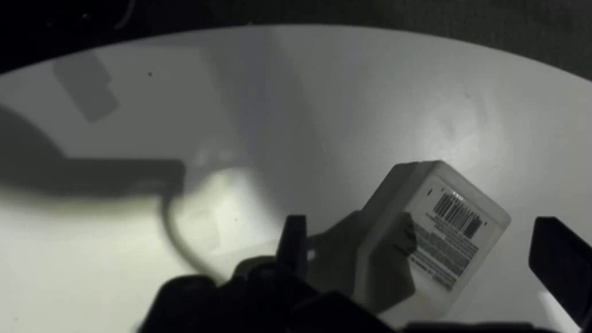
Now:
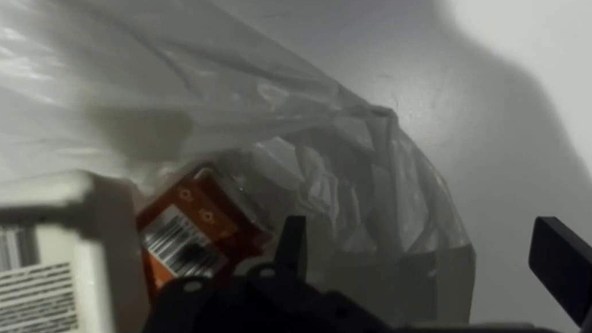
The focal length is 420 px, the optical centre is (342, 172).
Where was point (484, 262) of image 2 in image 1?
out of view
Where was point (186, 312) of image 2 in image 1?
on the gripper
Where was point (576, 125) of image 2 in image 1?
out of view
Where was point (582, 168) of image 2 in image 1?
out of view
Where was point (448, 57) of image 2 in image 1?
out of view
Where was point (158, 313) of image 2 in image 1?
on the gripper
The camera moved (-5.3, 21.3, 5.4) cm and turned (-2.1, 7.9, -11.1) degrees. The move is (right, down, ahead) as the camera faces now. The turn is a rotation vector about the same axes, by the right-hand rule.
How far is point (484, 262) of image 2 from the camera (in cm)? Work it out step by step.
In image 1: out of view, so can't triangulate
Depth ≈ 24.4 cm
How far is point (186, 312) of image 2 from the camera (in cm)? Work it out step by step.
In image 1: it moves with the camera, so can't triangulate
Depth ≈ 9.7 cm
